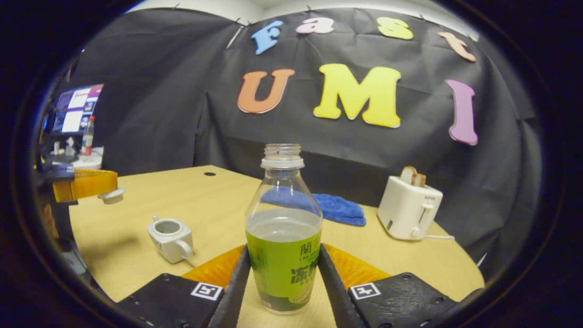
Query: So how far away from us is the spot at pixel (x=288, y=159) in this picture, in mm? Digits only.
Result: 117
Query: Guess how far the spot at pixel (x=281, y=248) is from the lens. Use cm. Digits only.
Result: 9.7
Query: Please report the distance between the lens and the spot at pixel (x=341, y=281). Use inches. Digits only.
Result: 2.8
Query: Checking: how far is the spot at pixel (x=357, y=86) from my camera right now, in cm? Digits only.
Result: 63.1
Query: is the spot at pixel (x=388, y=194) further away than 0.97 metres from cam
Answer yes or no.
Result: no
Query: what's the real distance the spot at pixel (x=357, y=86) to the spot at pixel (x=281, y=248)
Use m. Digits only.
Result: 0.754
